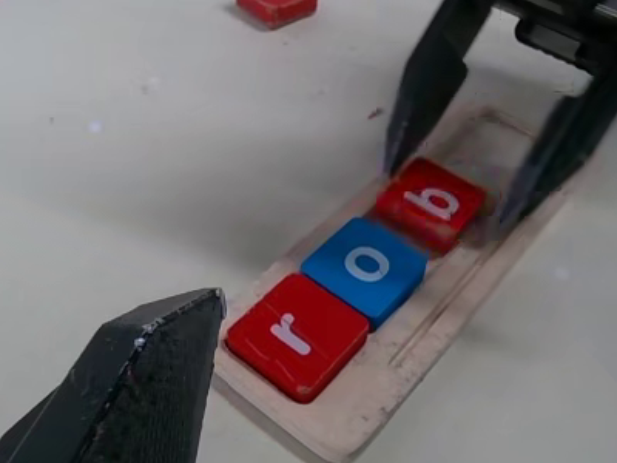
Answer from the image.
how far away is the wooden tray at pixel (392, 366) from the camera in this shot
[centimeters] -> 17.6
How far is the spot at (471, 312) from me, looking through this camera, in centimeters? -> 19.2
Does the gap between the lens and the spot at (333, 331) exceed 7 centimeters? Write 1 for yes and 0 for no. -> 1
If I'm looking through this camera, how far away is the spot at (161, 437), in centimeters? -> 7.7
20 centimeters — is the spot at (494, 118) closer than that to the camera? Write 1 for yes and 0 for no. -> 0
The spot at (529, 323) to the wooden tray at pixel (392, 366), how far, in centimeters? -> 5.0
